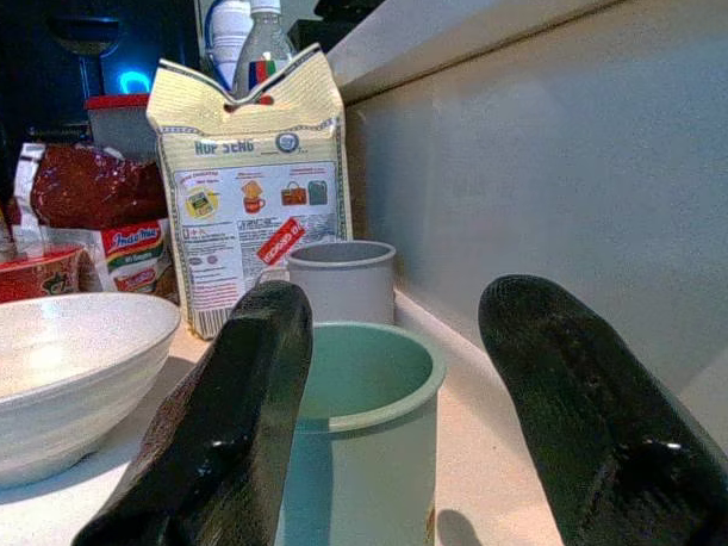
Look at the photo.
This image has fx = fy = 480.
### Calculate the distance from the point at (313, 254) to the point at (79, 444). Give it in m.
0.22 m

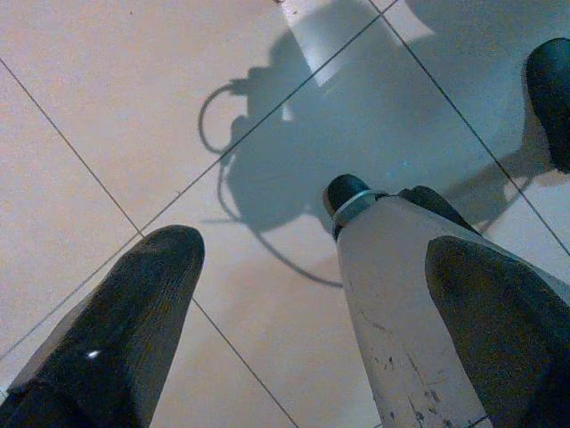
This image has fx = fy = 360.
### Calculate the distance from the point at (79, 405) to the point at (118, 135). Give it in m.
0.65 m

